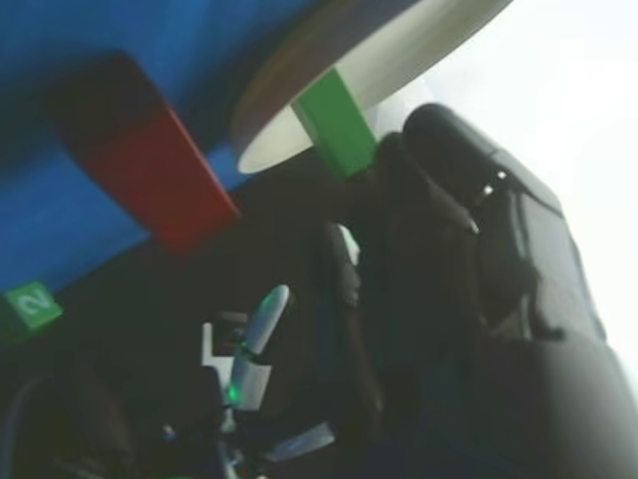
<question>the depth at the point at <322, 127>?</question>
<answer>286mm.</answer>
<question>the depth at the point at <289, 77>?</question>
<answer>200mm.</answer>
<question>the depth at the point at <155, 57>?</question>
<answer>168mm.</answer>
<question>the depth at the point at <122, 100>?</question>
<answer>151mm.</answer>
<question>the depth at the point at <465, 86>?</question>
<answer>498mm.</answer>
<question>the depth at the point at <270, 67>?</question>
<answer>210mm.</answer>
